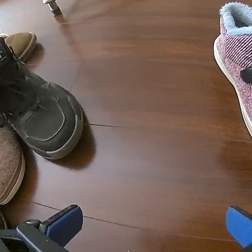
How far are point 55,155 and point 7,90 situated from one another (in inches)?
4.82

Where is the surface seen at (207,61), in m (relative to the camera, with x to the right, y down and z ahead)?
(0.139, -0.117, 0.374)

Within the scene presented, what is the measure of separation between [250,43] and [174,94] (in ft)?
0.53

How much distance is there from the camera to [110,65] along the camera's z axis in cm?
41.6

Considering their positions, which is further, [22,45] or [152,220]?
[22,45]

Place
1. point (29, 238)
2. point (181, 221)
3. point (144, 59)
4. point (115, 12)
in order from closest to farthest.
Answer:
point (29, 238)
point (181, 221)
point (144, 59)
point (115, 12)

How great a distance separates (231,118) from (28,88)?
0.30 meters

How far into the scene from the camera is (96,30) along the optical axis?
484 mm

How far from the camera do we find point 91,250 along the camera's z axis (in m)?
0.27

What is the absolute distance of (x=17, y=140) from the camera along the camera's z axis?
35.7 cm

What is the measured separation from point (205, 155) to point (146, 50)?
0.23 m

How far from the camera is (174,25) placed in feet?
1.44

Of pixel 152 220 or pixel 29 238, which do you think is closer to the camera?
pixel 29 238

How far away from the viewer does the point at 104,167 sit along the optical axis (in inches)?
12.69

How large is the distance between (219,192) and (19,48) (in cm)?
50.6

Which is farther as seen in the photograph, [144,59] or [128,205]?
[144,59]

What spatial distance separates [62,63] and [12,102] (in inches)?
7.03

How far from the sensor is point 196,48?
1.292 ft

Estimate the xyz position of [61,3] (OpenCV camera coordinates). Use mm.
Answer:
(-205, -375, 606)

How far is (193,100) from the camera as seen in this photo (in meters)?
0.34

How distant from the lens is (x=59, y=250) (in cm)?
7.3

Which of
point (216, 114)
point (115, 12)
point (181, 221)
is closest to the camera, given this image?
point (181, 221)

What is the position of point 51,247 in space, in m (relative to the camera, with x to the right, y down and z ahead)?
(-0.030, 0.044, 0.075)
